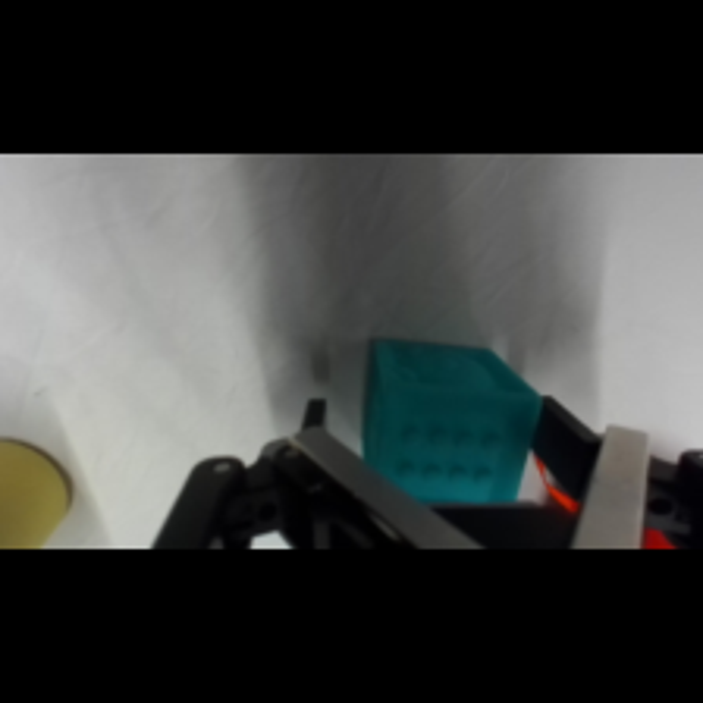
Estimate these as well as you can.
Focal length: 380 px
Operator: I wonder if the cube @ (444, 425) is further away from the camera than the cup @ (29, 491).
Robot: no
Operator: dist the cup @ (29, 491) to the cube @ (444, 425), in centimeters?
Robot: 18.6
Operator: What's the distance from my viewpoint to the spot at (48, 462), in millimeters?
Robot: 187
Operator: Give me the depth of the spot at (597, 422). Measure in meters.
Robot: 0.182
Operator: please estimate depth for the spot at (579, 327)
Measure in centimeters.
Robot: 16.9
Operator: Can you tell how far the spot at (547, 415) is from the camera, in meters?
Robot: 0.129
